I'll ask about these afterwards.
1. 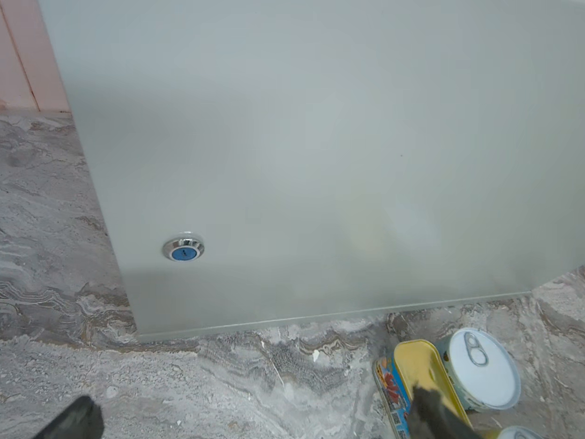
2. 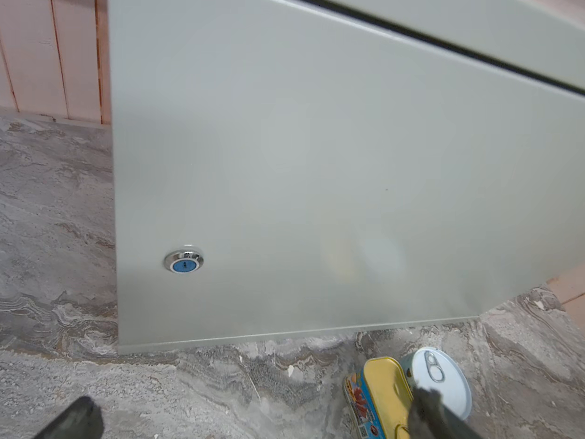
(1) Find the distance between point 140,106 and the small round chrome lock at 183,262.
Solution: It's about 0.110 m.
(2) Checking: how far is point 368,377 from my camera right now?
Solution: About 0.356 m.
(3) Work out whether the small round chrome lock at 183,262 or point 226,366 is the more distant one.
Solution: Point 226,366 is deeper.
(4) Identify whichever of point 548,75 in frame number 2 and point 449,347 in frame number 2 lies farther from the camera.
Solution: That would be point 449,347 in frame number 2.
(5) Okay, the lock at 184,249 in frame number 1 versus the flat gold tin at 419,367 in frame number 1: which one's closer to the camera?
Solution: Pretty sure it's the lock.
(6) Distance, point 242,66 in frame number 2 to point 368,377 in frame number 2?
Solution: Around 0.336 m, point to point.
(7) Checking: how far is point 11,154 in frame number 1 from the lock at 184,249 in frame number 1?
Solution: They're about 0.383 m apart.
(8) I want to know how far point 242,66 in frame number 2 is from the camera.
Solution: About 0.119 m.
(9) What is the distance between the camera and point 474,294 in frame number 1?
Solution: Approximately 0.442 m.
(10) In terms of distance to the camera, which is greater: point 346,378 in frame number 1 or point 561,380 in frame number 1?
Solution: Point 561,380 in frame number 1 lies farther out.
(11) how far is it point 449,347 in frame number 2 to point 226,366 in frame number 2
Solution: The distance is about 0.344 m.
